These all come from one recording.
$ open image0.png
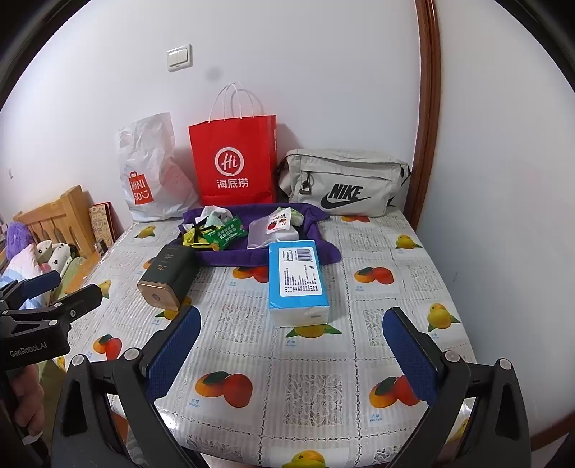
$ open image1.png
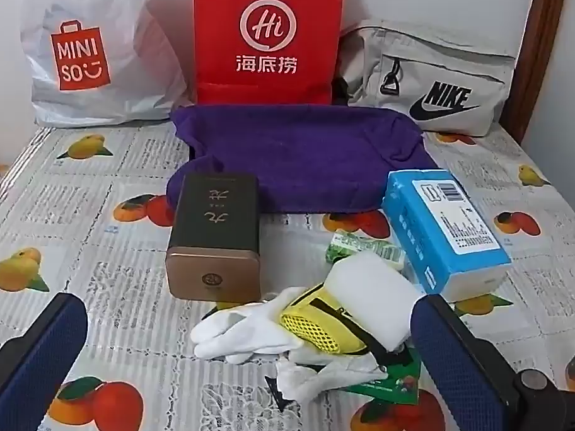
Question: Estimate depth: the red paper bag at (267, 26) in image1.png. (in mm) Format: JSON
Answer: {"result_mm": 555}

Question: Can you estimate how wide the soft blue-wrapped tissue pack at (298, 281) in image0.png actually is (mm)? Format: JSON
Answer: {"result_mm": 89}

